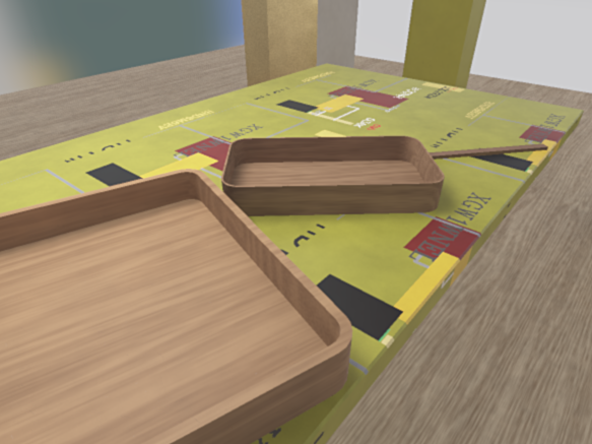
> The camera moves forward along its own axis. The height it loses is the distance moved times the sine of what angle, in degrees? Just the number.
33
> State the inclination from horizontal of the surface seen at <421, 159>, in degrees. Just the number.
90
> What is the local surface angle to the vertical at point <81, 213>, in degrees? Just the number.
0
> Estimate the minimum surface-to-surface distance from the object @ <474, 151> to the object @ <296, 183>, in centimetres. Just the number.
0.7
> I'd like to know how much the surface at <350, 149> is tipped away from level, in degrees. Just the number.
90
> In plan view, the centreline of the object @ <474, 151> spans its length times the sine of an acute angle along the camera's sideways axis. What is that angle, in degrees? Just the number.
81
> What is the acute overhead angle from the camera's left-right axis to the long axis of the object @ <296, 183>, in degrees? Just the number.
2
